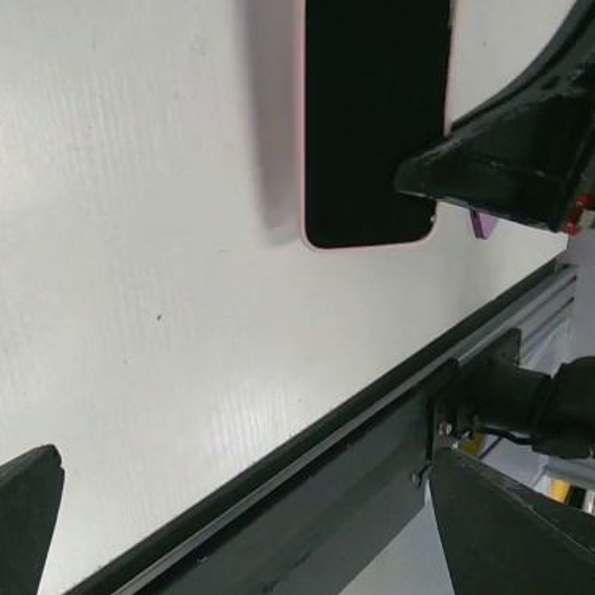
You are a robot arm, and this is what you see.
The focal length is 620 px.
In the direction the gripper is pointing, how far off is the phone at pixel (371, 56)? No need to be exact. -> About 0.22 meters.
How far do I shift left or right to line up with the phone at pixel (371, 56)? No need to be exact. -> 0.06 meters to the right.
